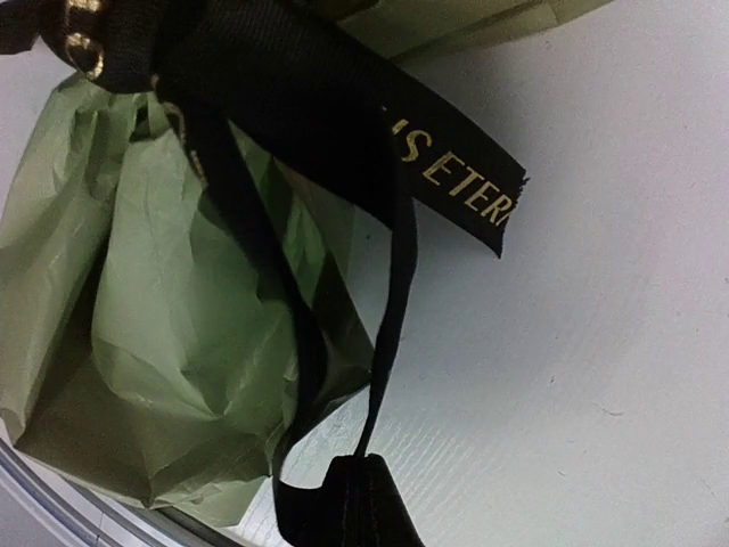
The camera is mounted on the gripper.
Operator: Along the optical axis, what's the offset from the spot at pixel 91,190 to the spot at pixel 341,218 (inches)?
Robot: 1.8 inches
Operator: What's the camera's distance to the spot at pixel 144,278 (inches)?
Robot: 3.3 inches
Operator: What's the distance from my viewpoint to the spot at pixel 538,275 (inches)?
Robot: 4.7 inches
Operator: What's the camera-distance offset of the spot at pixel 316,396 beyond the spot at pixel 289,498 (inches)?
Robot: 1.2 inches
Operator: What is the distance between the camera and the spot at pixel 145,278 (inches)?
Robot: 3.3 inches
